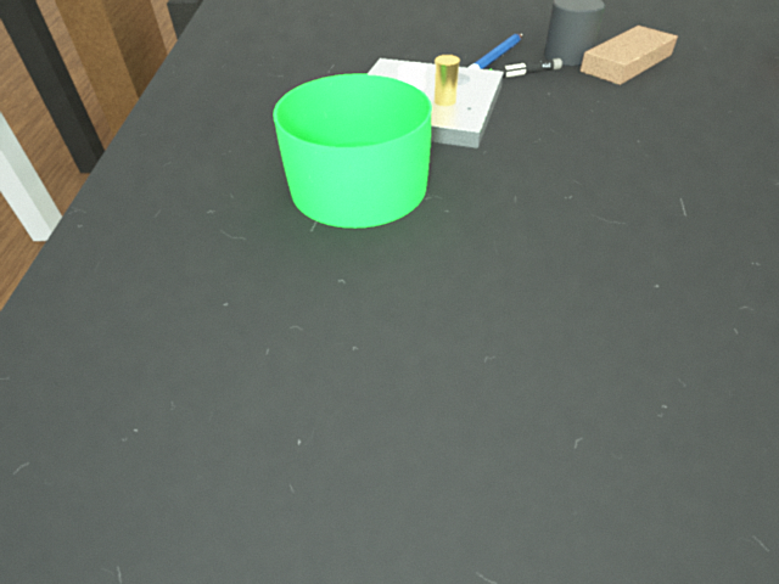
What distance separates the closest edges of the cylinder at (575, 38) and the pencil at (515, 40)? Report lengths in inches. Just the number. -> 1.3
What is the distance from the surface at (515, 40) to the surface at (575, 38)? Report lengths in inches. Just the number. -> 3.0
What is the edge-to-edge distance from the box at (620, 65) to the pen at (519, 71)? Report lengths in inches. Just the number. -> 0.8
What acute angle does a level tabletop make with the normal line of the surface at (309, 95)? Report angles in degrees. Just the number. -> 0
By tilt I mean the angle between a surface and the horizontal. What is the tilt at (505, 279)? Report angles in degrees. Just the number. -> 0
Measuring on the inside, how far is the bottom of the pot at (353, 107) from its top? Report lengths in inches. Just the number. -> 2.2
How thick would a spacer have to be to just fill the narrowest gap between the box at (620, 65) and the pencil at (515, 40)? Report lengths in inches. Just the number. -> 3.3
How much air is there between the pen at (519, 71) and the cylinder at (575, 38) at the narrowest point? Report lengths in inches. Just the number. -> 0.2
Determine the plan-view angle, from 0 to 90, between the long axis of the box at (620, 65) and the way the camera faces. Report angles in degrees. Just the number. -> 49
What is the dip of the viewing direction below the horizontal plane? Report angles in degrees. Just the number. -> 46
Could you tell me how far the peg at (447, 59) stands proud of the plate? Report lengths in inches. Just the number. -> 1.4
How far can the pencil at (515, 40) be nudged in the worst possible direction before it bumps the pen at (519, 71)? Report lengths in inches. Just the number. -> 0.2
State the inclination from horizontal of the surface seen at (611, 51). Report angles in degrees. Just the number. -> 0
